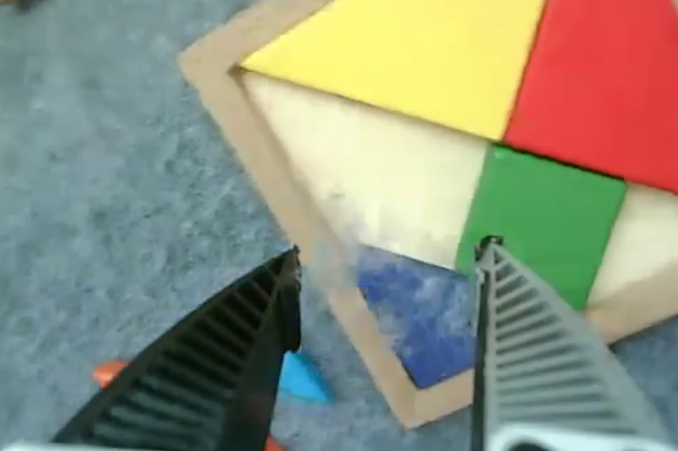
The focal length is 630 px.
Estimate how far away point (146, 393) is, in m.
0.091
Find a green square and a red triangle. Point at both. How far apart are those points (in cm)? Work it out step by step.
Green square: pixel (543, 218), depth: about 16.2 cm
Red triangle: pixel (613, 79), depth: about 15.2 cm
Difference in the image plane: about 3.7 cm
Depth difference = 16.2 - 15.2 = 1.0 cm
Total distance = sqrt(difference in the image plane^2 + depth difference^2) = sqrt(3.7^2 + 1.0^2) = 3.8 cm
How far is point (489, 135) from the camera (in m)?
0.158
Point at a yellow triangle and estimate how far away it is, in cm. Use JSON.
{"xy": [425, 24], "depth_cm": 15.3}
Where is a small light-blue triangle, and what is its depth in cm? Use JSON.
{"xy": [303, 378], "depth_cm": 18.1}
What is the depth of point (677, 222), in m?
0.165
